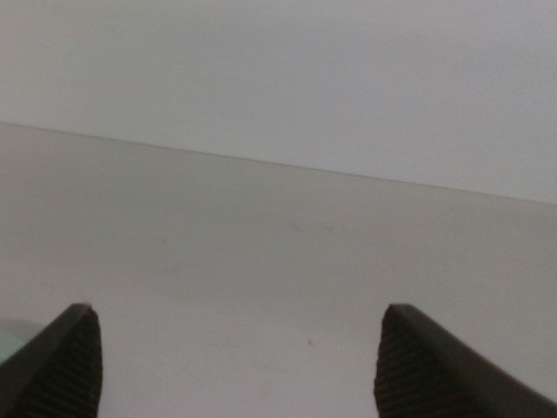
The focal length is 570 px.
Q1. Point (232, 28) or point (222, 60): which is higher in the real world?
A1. point (232, 28)

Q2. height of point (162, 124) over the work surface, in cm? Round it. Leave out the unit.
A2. 3

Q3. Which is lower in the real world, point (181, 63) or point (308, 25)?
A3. point (181, 63)

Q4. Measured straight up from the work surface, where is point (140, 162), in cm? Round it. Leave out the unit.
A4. 0

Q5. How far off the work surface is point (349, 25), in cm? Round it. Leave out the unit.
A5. 16

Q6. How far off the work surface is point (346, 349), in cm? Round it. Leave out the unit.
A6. 0

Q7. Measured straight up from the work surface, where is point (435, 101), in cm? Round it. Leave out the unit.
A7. 9

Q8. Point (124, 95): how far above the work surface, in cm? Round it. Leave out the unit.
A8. 6

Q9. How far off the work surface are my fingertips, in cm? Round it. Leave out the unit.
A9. 30

